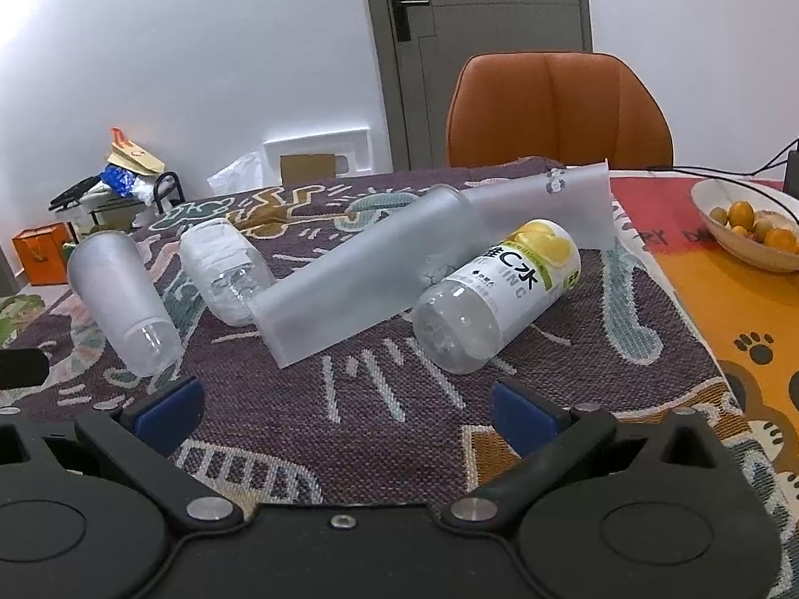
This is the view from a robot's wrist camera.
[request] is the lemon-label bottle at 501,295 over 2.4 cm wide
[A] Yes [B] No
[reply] A
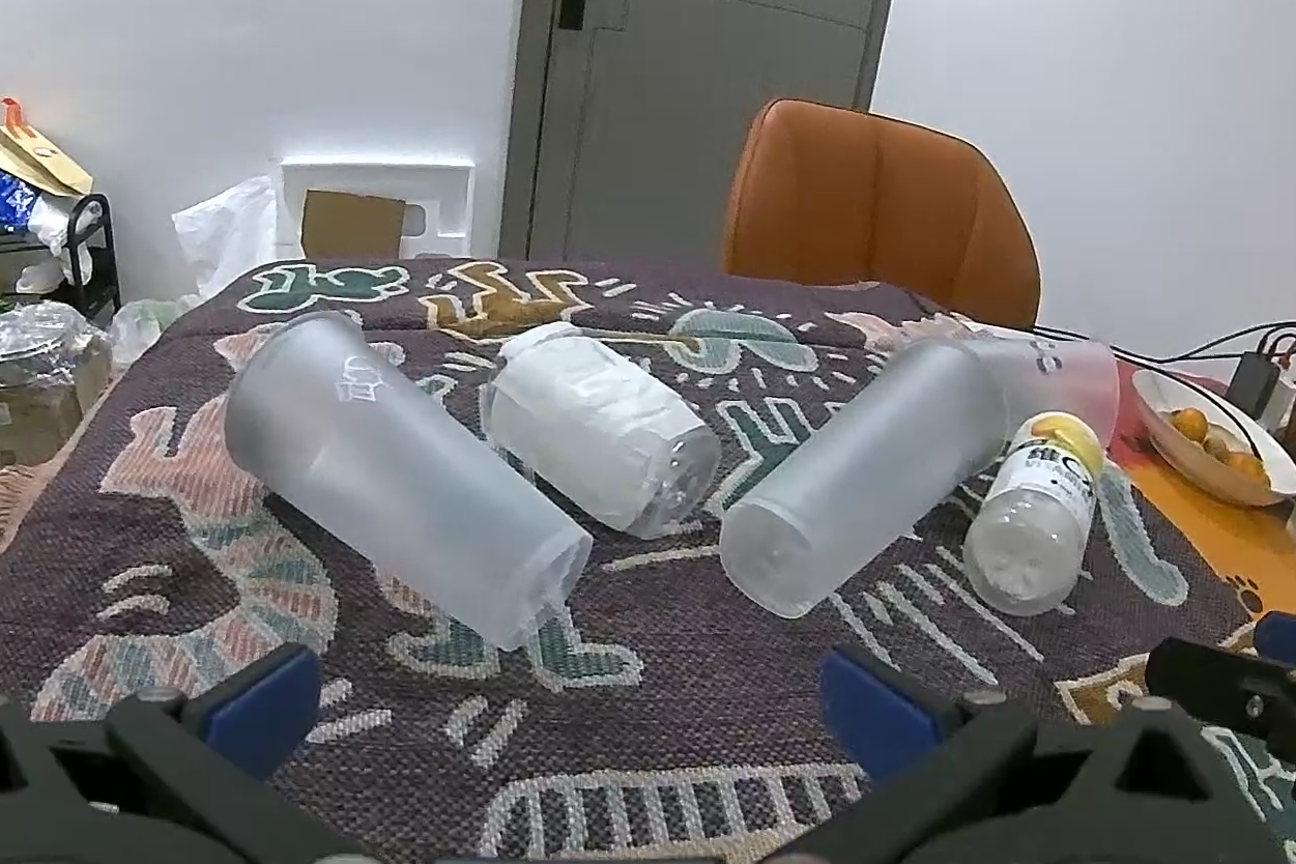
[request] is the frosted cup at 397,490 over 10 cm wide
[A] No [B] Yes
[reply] A
